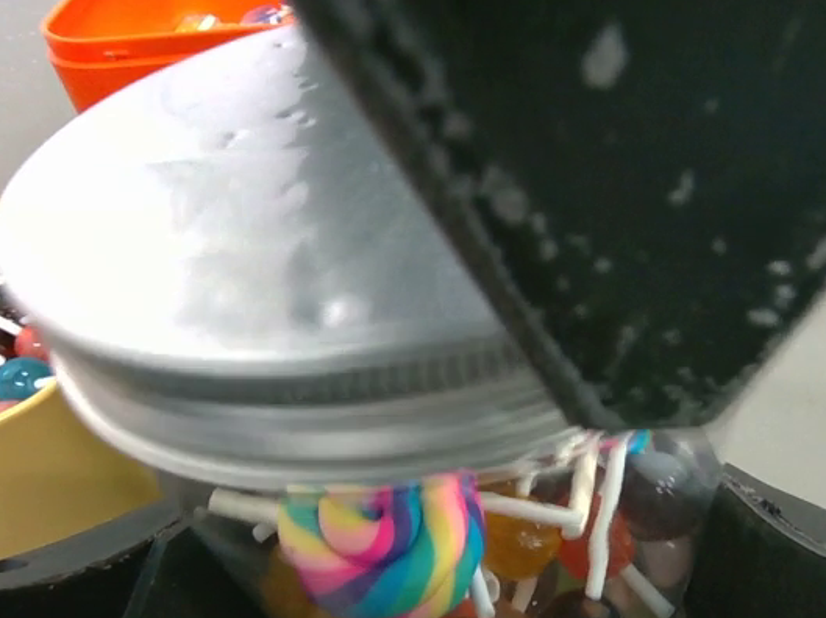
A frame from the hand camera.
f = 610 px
Say whether the metal lid is less than 8 inches from the pincer tips. Write 1 for yes and 0 for no. Answer: 1
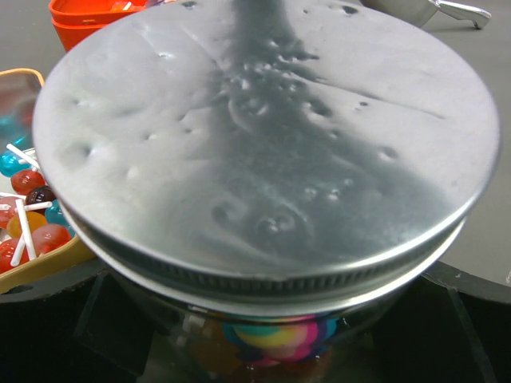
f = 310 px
Say whether the metal lid is less than 8 inches from the pincer tips. Write 1 for yes and 0 for no. Answer: 1
